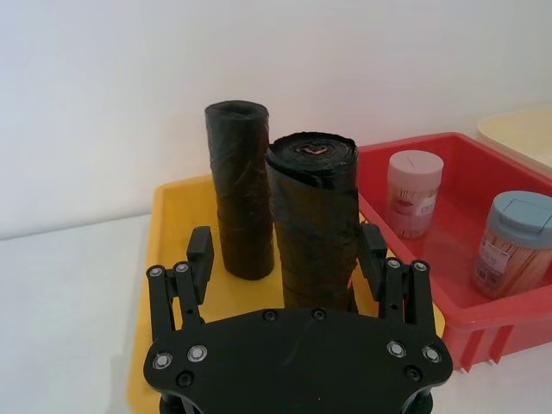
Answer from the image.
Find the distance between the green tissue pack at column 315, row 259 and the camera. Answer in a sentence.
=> I can't answer that: there isn't a green tissue pack in the photo.
i need the depth for point column 80, row 210
Answer in a sentence.
=> In this image, the depth of point column 80, row 210 is roughly 401 mm.
